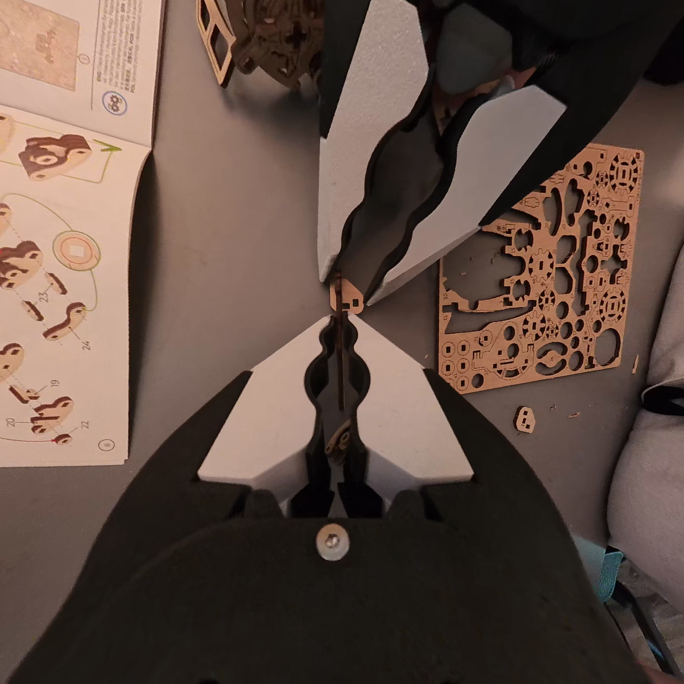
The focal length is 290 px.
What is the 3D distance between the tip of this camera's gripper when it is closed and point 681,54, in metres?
0.308

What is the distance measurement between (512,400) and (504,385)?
0.019m

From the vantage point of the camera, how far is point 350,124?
0.338 ft

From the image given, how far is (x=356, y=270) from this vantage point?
0.165 meters

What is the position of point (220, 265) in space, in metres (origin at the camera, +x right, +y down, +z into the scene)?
(-0.061, -0.038, 0.143)

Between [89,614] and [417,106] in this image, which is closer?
[89,614]

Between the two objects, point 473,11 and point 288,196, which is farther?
point 288,196

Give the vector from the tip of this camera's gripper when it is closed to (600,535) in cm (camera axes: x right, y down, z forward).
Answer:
(24.2, 19.5, 11.6)

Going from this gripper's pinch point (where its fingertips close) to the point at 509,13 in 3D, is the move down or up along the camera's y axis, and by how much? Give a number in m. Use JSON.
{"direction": "up", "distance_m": 0.080}

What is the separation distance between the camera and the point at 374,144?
0.105 meters

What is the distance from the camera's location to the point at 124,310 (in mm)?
123

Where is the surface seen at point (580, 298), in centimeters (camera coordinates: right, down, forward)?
(18.4, -3.4, 22.1)

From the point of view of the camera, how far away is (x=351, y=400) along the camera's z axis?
0.174 meters

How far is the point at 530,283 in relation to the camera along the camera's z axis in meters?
0.199

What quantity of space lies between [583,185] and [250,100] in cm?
22.3

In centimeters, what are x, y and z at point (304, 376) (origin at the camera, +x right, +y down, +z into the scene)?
(-1.2, 1.1, 9.3)

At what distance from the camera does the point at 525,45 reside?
3.32 inches

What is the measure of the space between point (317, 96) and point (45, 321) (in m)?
0.162

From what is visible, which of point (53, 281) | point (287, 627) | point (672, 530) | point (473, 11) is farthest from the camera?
point (672, 530)

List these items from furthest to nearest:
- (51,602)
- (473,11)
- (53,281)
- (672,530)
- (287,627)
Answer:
(672,530)
(51,602)
(53,281)
(473,11)
(287,627)

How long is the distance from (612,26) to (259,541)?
149mm

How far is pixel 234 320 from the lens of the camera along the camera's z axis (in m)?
0.149

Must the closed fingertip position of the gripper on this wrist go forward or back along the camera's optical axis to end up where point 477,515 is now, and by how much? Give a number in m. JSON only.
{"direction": "back", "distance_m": 0.095}

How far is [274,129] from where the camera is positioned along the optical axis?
0.142 m

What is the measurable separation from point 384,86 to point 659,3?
7.1 centimetres

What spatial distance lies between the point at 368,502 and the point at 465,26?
0.744ft

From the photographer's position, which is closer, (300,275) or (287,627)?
(287,627)
